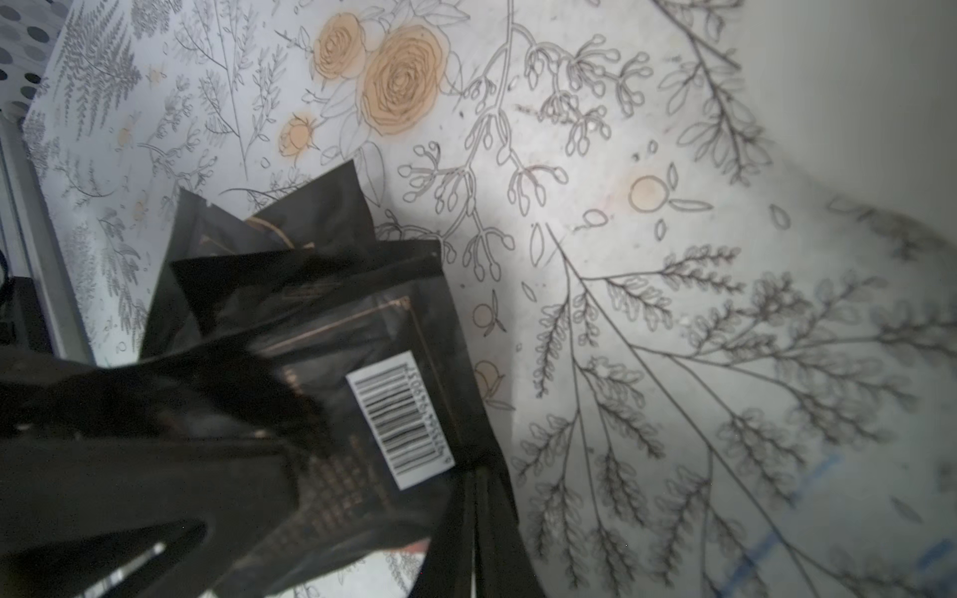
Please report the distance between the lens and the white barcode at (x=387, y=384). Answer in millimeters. approx. 93 mm
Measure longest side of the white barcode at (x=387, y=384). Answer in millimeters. approx. 34 mm
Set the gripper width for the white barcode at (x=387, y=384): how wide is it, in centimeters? approx. 1.8 cm
